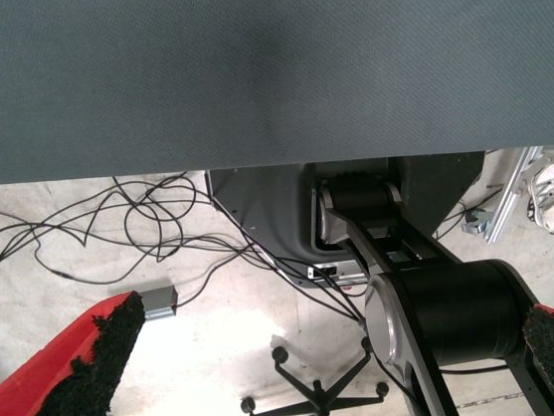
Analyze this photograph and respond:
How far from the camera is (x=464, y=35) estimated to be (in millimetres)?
125

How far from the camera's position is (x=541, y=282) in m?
1.553

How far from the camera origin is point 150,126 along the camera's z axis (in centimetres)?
13.0

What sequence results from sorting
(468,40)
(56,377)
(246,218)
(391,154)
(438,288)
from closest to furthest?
(56,377)
(468,40)
(391,154)
(438,288)
(246,218)

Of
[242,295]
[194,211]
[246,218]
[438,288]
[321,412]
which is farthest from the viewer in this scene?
[321,412]

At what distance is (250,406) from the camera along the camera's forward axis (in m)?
1.728

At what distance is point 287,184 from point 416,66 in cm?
69.3

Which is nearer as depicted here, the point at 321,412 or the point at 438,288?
the point at 438,288

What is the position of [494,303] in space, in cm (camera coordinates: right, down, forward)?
(24.8, 10.8, 42.1)

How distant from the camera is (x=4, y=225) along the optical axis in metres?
1.119

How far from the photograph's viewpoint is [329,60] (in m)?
0.124

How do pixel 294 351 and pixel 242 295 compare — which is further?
pixel 294 351

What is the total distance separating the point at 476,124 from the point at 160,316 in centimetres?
127.8

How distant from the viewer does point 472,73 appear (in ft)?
0.433

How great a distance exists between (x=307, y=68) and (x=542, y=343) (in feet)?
0.330

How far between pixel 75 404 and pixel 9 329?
1604 millimetres

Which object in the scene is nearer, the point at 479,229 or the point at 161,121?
the point at 161,121

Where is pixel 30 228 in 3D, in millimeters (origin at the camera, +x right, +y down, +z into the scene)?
(-701, 59, 1131)

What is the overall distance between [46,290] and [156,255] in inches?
15.09

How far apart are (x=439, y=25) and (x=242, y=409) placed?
6.211ft

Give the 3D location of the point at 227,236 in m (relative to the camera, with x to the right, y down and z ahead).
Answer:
(-0.156, 0.090, 1.235)

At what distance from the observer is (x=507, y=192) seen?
3.610 feet

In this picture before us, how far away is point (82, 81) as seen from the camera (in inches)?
4.72
